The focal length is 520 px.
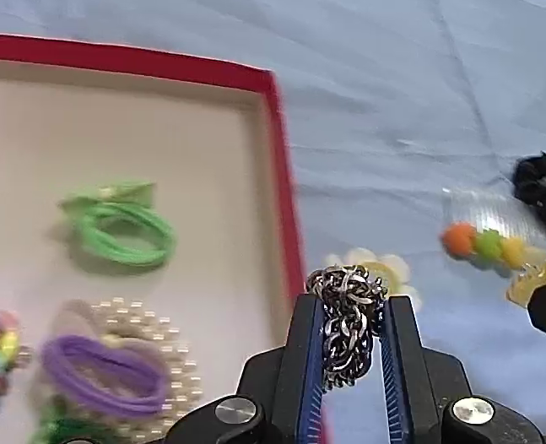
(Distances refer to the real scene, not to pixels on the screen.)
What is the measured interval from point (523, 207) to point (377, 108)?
122mm

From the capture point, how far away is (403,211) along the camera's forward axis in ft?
0.973

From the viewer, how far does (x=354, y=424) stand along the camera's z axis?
0.729 ft

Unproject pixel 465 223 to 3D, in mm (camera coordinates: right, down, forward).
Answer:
(113, 2, 292)

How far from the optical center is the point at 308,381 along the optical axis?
0.093 meters

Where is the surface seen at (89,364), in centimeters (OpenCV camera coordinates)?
(-7.0, 5.3, 18.2)

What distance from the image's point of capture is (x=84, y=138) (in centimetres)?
26.1

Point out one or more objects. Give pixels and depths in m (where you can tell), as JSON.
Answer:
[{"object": "silver chain", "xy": [346, 329]}, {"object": "red tray", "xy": [283, 165], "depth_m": 0.258}]

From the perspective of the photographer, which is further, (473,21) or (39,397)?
(473,21)

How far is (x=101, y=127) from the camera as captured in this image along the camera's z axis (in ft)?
0.878

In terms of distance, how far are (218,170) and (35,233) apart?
4.02 inches

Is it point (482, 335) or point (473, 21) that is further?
point (473, 21)

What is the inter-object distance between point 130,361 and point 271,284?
0.082 m

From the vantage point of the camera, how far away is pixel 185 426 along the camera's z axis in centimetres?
8.0

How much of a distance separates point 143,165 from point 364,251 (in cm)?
12.5

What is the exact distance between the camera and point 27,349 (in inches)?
7.77

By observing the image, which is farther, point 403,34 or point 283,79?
point 403,34

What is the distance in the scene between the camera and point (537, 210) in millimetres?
314
